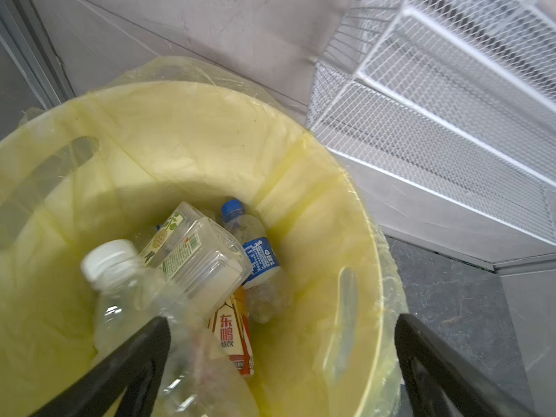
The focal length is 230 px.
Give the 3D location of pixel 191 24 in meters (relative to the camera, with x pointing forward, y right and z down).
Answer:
(0.270, -0.102, -0.203)

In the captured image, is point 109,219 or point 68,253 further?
point 109,219

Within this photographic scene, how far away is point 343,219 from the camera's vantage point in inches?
8.77

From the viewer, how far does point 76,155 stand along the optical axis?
0.570 ft

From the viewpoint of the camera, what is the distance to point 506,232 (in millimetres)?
571

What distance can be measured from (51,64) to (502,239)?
1.00 metres

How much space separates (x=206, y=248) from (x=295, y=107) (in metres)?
0.24

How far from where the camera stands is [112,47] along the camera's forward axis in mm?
312

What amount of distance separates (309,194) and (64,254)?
0.23m

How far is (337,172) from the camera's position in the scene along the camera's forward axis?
21.5 cm

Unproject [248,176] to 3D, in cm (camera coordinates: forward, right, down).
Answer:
(29.3, -3.6, -3.8)

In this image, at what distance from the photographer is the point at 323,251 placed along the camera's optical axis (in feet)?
0.84

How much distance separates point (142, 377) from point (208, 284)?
0.13 metres

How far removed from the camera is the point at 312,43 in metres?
0.26

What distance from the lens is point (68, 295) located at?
21.8cm

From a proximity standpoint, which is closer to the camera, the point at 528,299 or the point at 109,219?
the point at 109,219

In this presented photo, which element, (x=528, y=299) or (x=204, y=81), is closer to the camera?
(x=204, y=81)
